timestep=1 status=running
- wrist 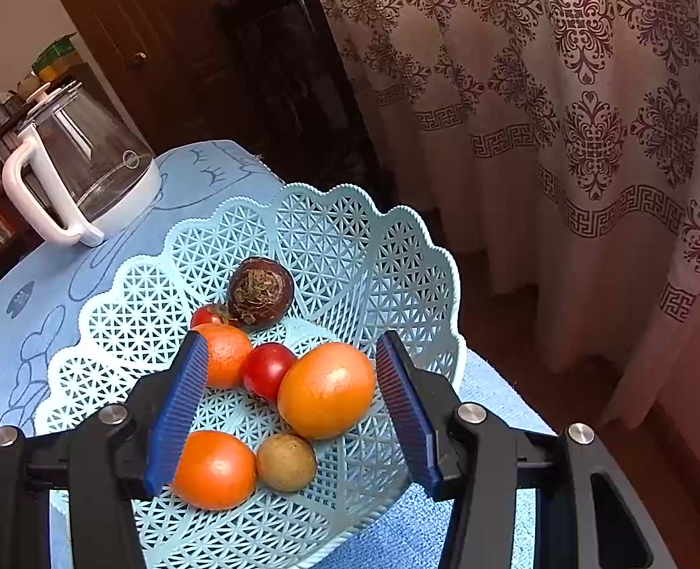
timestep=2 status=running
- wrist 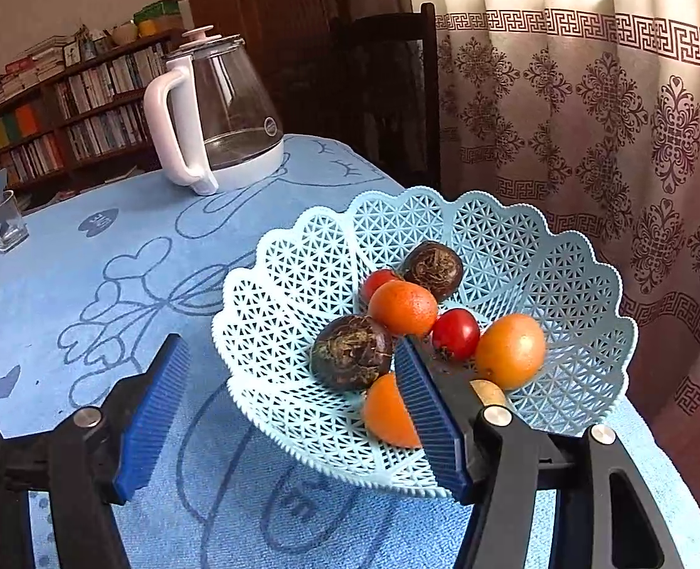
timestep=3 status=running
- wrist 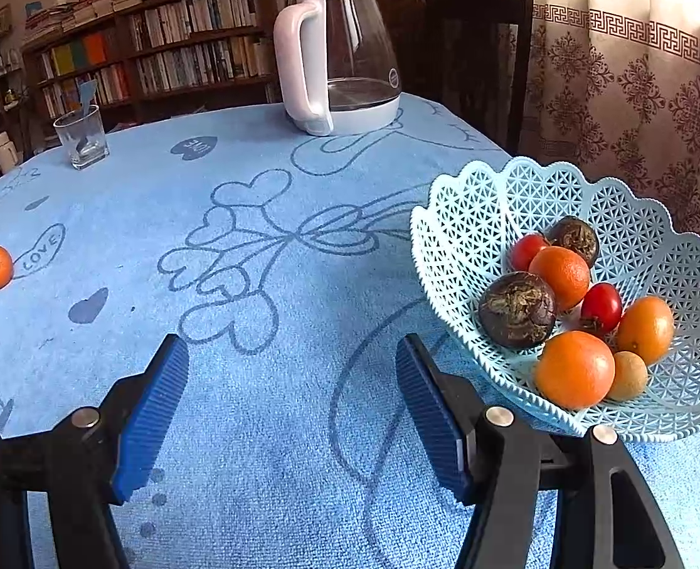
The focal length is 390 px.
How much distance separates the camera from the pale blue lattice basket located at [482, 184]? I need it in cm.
24.3 cm
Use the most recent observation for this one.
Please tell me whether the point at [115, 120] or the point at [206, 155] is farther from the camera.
the point at [115, 120]
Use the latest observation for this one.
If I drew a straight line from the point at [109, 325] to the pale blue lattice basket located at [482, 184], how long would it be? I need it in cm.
26.4 cm
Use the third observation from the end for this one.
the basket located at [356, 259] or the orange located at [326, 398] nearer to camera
the orange
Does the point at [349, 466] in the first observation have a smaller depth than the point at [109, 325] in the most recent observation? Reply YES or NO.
YES
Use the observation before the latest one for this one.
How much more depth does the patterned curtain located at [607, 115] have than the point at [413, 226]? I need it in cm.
27.6 cm
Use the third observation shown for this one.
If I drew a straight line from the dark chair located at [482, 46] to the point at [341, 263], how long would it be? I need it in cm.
116.0 cm
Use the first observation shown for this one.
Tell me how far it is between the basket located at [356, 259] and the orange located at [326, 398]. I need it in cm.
8.5 cm
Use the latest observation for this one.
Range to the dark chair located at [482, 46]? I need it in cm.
102.7 cm
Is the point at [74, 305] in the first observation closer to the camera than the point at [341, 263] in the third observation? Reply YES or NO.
NO
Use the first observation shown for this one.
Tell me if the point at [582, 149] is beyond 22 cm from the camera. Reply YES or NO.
YES
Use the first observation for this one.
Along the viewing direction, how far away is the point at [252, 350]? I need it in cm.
17.8 cm
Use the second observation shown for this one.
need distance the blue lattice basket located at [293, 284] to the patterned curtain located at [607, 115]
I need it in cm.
68.0 cm
